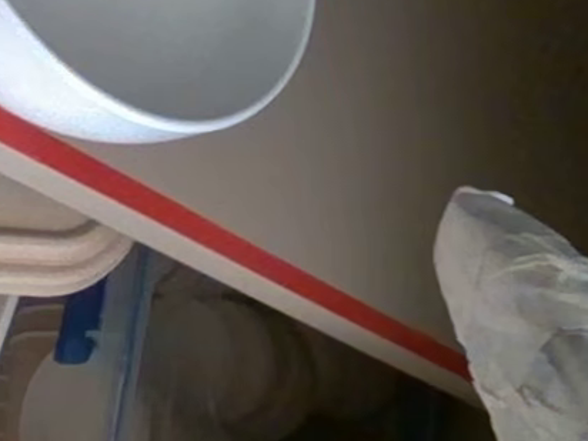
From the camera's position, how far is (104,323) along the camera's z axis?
513 mm

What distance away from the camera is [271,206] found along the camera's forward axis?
316 millimetres

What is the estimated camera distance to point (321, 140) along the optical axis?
343mm

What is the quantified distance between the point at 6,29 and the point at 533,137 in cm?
33.6

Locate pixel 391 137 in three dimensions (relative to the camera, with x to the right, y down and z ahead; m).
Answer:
(0.034, -0.031, 0.376)

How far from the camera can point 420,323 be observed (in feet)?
1.215

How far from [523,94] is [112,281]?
0.755 feet

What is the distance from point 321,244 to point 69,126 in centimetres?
14.4

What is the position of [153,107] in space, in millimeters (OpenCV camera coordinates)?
(-33, -26, 212)

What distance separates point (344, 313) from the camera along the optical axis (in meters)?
0.336

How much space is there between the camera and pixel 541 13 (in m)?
0.496

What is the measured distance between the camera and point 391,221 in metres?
0.367

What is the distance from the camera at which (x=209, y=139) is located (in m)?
0.297

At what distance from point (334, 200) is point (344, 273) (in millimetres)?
26

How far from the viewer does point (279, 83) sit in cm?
22.5

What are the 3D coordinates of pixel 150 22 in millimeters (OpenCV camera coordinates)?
(-37, -51, 238)
